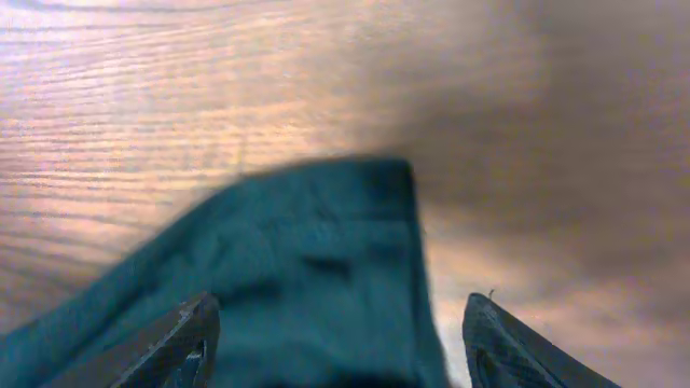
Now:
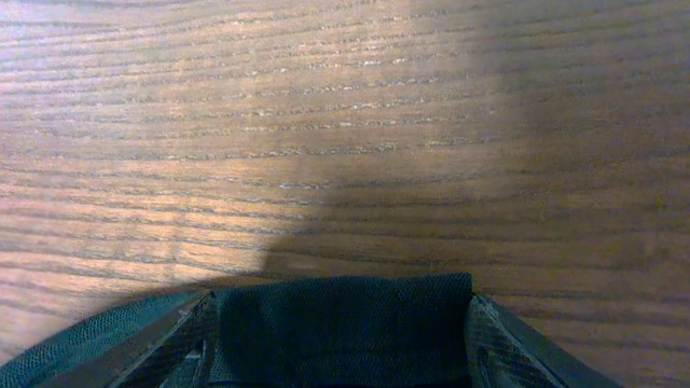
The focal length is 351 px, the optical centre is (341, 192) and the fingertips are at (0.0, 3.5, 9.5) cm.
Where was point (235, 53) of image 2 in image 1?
[265, 39]
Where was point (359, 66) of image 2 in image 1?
[344, 42]
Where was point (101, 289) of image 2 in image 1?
[199, 186]
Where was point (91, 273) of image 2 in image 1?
[190, 178]
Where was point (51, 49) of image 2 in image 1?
[138, 43]
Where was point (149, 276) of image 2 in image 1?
[227, 176]
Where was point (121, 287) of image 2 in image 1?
[211, 184]
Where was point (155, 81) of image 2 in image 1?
[215, 59]
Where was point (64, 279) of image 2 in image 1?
[174, 184]
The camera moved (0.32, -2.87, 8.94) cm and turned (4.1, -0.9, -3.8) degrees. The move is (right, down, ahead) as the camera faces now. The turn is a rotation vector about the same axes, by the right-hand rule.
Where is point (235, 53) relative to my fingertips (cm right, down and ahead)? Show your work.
Same point in image 1: (265, 39)
Lens distortion: small
With the camera's turn undone = (265, 39) rotated by (-4.1, 0.9, 3.8) degrees = (282, 64)
Parallax in x = 282 - 235 = 47 px
Pixels from centre = 282 - 341 = -59 px
Depth = (focal length × move right - pixels from centre × move ahead) / parallax = (351 × 0.32 - (-59) × 8.94) / 47 = (112.32 - (-527.46)) / 47 = 639.78 / 47 = 13.6 cm
Right of the camera = (x - centre x) × depth / focal length = (235 - 341) × 13.6 / 351 = -4.1 cm
Down from the camera = (y - centre y) × depth / focal length = (53 - 192) × 13.6 / 351 = -5.4 cm
From the fingertips = (right, down, depth) - fingertips = (-4.1, -5.4, 13.6) - (0.0, 3.5, 9.5) = (-4.1, -8.9, 4.1) cm
Between the fingers? no
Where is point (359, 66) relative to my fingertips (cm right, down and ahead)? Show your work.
Same point in image 1: (344, 42)
Lens distortion: small
With the camera's turn undone = (344, 42) rotated by (-4.1, 0.9, 3.8) degrees = (358, 71)
Parallax in y = 71 - 66 = 5 px, too small to triangulate
Estimated depth ≈ 12.3 cm
Right of the camera = (x - centre x) × depth / focal length = (359 - 341) × 12.3 / 351 = 0.6 cm
Down from the camera = (y - centre y) × depth / focal length = (66 - 192) × 12.3 / 351 = -4.4 cm
From the fingertips = (right, down, depth) - fingertips = (0.6, -4.4, 12.3) - (0.0, 3.5, 9.5) = (0.6, -7.9, 2.8) cm
Between the fingers? no
